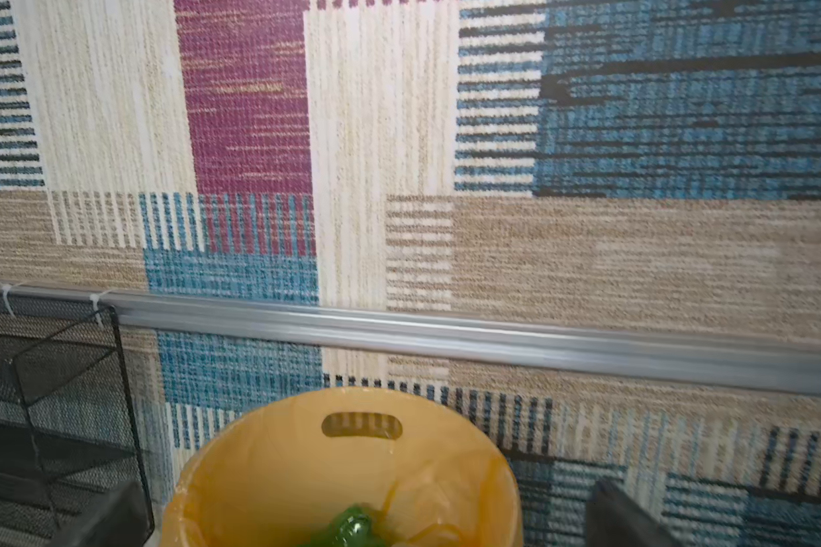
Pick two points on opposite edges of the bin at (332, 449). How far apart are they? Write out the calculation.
Actual size ~ 24.7 cm
Edges: (161, 524), (520, 524)
Size in pixels = 520 - 161 = 359 px
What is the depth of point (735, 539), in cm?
43.5
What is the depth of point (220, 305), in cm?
47.5
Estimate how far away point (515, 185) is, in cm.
40.5
